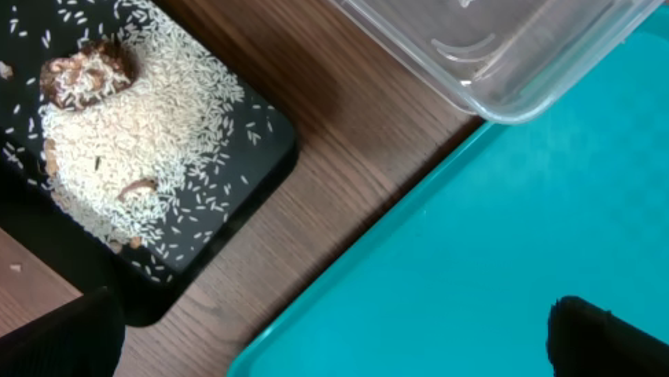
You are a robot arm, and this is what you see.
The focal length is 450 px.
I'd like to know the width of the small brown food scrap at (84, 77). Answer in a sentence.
A grasp on the small brown food scrap at (84, 77) requires a jaw opening of about 32mm.

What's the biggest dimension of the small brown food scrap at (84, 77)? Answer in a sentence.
Lengthwise, the small brown food scrap at (84, 77) comes in at around 63mm.

